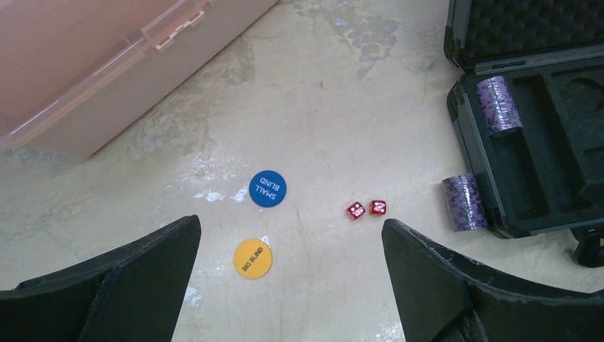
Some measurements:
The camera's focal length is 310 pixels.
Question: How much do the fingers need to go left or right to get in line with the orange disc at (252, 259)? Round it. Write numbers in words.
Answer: Left by two inches

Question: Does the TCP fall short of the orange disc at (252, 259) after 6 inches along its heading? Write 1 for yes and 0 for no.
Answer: 0

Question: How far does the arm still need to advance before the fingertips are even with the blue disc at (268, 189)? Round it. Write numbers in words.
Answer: Seven inches

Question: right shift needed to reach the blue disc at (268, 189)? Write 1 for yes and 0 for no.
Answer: 0

